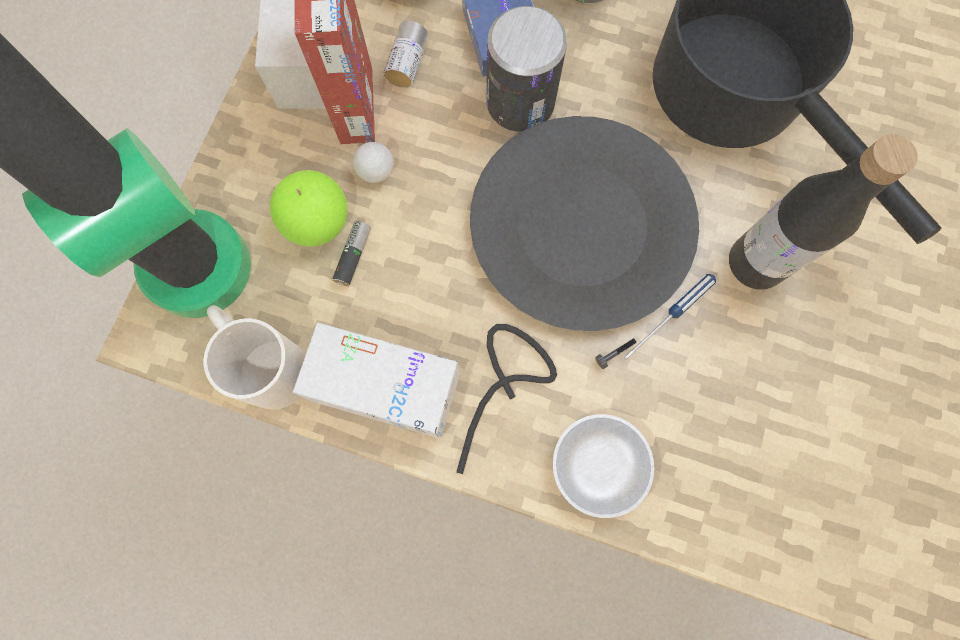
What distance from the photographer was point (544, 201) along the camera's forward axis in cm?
69.2

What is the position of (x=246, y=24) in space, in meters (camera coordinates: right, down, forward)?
(-0.583, -0.737, 1.663)

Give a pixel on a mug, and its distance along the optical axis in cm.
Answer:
(252, 361), 65.2 cm

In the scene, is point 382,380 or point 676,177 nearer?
point 382,380

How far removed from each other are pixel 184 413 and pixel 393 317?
0.970m

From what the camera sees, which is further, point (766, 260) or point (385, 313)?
point (385, 313)

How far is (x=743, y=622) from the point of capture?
1.342 meters

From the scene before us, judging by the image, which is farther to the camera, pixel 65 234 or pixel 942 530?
pixel 942 530

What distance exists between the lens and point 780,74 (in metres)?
0.726

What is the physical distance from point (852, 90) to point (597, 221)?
0.324 meters

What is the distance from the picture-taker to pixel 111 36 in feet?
5.428

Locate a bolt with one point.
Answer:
(614,353)

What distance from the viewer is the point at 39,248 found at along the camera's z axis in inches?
60.03

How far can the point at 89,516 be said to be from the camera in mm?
1388

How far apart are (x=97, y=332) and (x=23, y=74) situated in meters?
1.242

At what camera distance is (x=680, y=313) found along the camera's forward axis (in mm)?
656

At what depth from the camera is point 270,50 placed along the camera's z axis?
65.1 cm

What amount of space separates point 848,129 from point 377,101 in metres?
0.464

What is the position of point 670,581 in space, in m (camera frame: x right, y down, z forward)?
(0.389, 0.533, 1.360)
